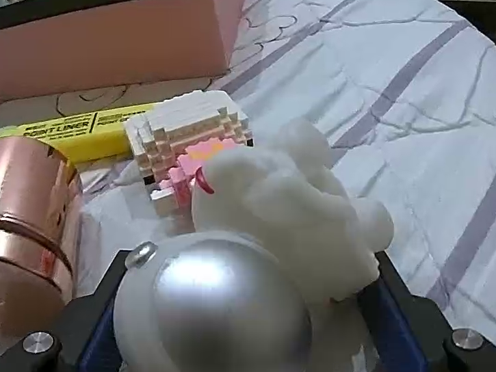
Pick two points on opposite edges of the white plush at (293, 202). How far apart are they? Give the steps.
Physical size ≈ 4.3 cm
Endpoints: (219, 153), (374, 255)
Size in pixels = √((374 − 219)² + (255 − 153)²) = 186 px
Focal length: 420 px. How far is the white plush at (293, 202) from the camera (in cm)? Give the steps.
Depth = focal length × physical size / size in pixels = 420 × 4.3 / 186 = 9.7 cm
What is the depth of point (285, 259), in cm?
9.0
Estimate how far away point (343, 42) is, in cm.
20.7
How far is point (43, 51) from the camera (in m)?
0.200
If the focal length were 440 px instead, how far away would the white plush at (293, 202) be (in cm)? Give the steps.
Depth = focal length × physical size / size in pixels = 440 × 4.3 / 186 = 10.2 cm
